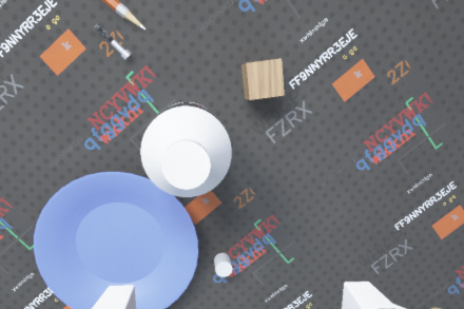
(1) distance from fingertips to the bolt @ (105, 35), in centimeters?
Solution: 30 cm.
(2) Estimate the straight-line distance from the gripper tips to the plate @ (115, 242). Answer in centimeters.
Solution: 29 cm.
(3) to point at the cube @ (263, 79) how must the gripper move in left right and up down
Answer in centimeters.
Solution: Right: 4 cm and up: 9 cm.
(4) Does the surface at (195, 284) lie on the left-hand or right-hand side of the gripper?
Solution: Left.
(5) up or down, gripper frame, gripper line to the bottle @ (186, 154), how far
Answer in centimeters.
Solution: Up: 4 cm.
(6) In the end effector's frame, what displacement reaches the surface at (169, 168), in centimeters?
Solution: Left: 4 cm, up: 3 cm and forward: 11 cm.
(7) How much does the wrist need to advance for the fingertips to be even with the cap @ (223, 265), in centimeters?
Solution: 24 cm.
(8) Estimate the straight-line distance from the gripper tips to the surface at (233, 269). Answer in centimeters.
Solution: 29 cm.
